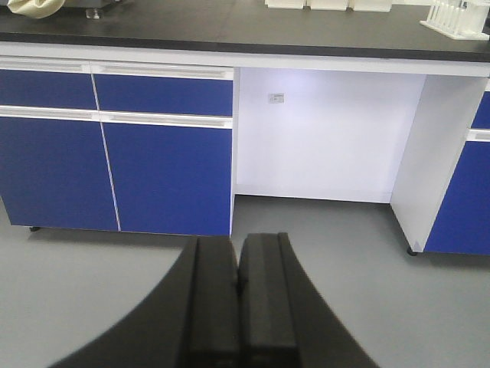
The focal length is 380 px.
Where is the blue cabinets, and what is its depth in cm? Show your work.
Pixel: (164, 153)
Opposite edges: (112, 177), (229, 182)
Apparent span = sqrt((229 - 112)^2 + (182 - 177)^2) = 117 px
Actual span ≈ 37.0 cm
Distance from the camera = focal length * actual span / apparent span = 380 * 37.0 / 117 = 120.2 cm
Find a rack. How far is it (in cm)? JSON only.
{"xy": [458, 17], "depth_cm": 106.3}
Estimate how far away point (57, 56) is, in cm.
100.6
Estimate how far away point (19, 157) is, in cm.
118.8
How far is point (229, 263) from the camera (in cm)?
10.0
